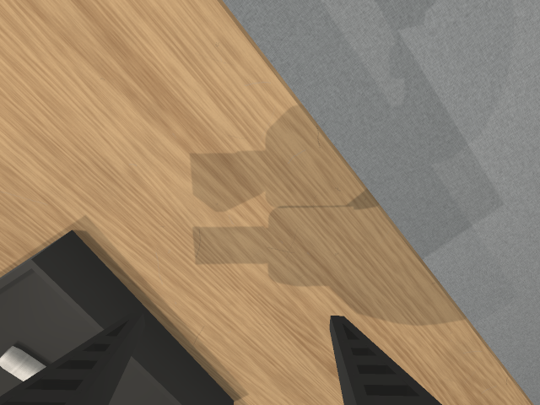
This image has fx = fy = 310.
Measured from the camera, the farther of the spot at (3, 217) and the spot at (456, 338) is the spot at (456, 338).
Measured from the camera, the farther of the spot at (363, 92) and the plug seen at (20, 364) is the spot at (363, 92).
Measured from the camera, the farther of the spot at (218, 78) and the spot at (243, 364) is the spot at (243, 364).
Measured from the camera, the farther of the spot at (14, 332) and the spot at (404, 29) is the spot at (404, 29).
